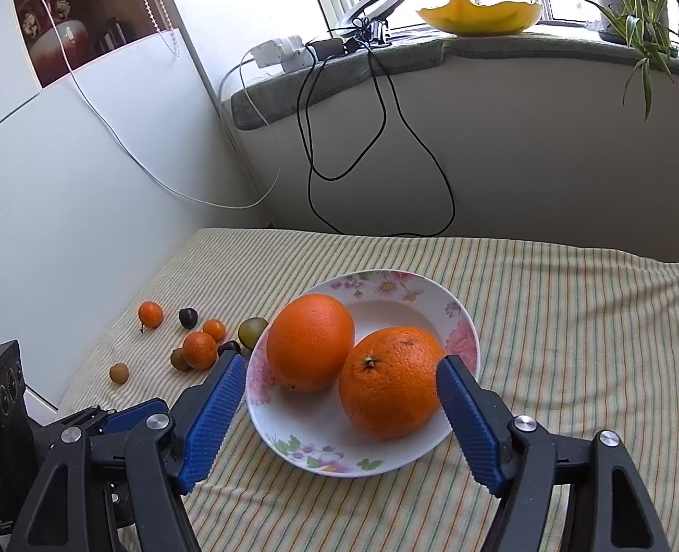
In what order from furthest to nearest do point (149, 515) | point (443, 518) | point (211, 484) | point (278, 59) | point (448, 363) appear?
point (278, 59) → point (211, 484) → point (443, 518) → point (448, 363) → point (149, 515)

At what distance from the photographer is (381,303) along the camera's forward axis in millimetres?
274

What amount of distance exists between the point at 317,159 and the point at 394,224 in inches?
7.23

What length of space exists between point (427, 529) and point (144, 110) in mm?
665

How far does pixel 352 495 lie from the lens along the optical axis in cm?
17.6

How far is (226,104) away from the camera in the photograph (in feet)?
1.815

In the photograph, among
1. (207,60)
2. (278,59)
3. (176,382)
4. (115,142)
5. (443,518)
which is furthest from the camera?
(207,60)

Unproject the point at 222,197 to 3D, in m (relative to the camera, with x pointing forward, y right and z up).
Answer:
(0.621, -0.242, 0.163)

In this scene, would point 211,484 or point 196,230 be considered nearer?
point 211,484

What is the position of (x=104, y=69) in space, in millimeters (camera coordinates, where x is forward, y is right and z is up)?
(341, -393, 345)

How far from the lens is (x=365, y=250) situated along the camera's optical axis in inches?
14.16

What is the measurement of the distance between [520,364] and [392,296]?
0.121 meters

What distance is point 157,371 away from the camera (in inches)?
12.55

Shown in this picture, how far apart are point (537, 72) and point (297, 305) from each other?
0.405 m

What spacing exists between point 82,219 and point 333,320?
44.4cm

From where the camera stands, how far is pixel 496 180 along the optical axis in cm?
43.3

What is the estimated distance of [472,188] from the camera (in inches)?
18.26

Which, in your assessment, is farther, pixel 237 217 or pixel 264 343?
pixel 237 217

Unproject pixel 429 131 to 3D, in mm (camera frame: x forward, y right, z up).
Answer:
(428, 134, 213)

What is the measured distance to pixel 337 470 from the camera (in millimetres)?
167

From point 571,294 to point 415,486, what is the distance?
202mm

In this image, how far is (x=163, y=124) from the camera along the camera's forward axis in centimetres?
47.4

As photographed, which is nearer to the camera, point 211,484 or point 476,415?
point 476,415
